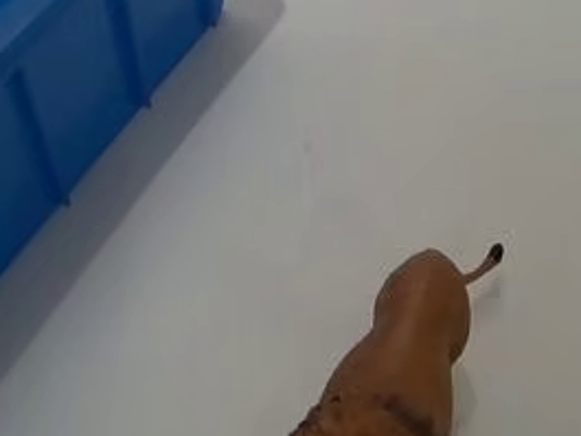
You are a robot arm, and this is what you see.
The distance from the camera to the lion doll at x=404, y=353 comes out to seventeen centimetres.
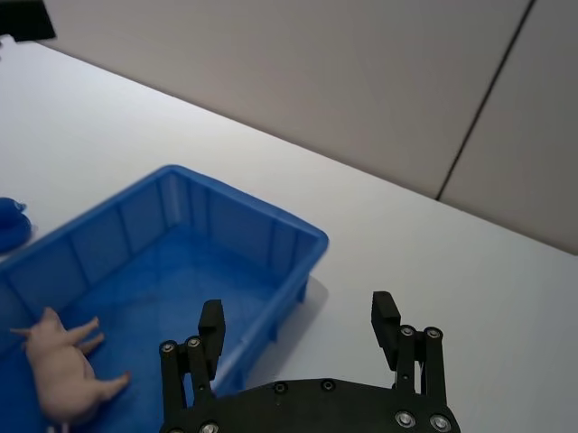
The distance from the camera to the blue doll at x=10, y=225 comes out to thirty-one centimetres.
